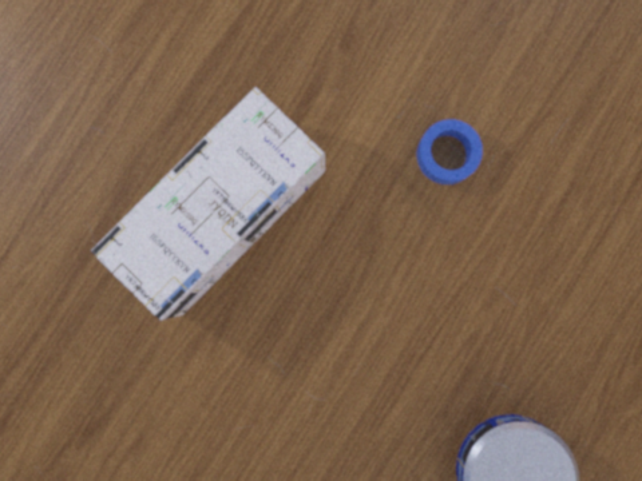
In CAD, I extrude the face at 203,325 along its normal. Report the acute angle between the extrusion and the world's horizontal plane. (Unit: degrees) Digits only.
90

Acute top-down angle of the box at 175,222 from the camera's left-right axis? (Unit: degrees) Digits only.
46

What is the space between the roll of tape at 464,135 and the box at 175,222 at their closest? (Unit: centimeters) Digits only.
7

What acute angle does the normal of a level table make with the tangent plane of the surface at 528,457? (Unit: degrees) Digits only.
90

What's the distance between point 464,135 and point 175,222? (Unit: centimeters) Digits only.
23

